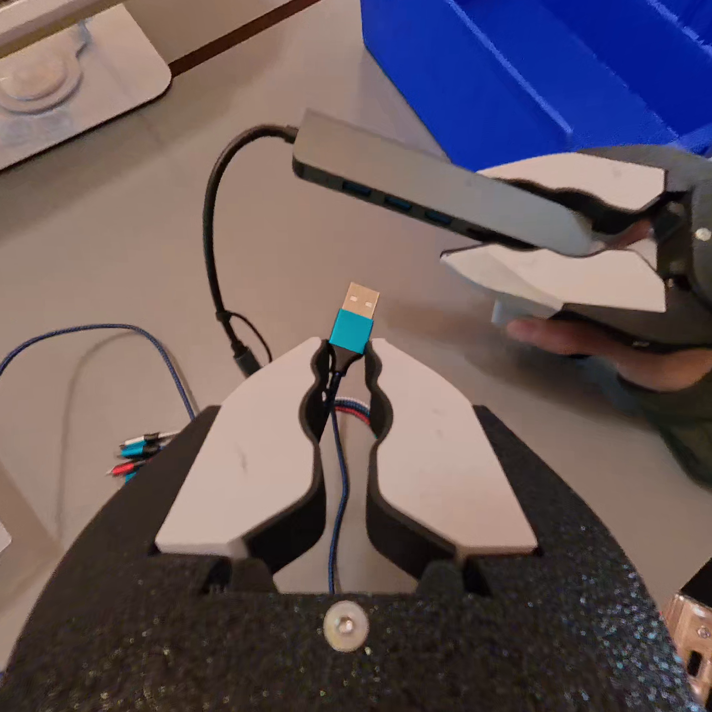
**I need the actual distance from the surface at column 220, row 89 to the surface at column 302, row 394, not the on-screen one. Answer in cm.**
Straight line: 39.7 cm.

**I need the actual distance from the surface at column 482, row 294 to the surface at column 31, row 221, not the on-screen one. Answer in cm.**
Straight line: 38.3 cm.

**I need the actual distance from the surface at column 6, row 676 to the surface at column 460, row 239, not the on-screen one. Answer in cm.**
Straight line: 32.5 cm.

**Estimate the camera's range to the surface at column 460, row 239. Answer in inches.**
Approximately 12.2 in.

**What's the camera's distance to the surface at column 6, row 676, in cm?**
Depth: 4.5 cm.

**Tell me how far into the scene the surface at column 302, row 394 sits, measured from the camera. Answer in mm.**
It's about 97 mm away.

